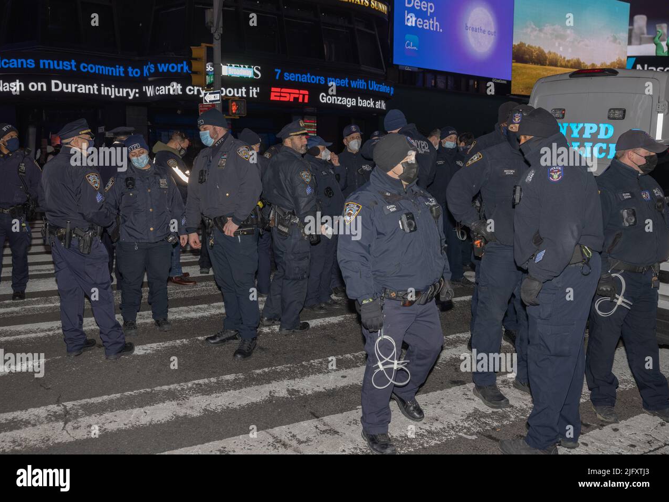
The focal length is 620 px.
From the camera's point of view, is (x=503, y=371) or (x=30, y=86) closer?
(x=503, y=371)

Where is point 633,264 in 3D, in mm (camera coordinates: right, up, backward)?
(2351, -104, -4850)

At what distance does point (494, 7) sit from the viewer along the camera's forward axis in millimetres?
31990

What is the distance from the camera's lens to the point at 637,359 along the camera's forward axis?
5.05m

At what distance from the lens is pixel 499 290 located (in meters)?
5.27

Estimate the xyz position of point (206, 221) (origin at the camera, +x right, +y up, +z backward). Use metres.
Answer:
(-1.41, 0.32, -6.78)

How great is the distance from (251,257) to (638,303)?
3.77 metres

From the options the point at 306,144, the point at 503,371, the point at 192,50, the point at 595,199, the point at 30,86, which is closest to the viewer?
the point at 595,199

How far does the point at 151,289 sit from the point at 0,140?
330 cm

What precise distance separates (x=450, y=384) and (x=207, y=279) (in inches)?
221

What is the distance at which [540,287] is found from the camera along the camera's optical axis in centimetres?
406

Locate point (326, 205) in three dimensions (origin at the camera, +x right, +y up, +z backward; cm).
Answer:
(-11, 64, -863)

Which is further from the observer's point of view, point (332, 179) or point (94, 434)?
point (332, 179)

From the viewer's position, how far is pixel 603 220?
4.86 meters

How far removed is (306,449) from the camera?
4.41 metres

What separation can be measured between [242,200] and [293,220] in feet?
2.81

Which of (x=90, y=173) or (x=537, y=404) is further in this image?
(x=90, y=173)

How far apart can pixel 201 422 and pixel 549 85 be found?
6766 mm

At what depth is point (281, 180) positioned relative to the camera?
7.23 m

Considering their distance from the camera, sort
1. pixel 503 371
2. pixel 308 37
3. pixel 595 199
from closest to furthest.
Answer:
pixel 595 199 → pixel 503 371 → pixel 308 37

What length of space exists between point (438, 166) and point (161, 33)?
47.3 ft

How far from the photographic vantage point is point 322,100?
22.3 metres

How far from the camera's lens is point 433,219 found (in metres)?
4.58
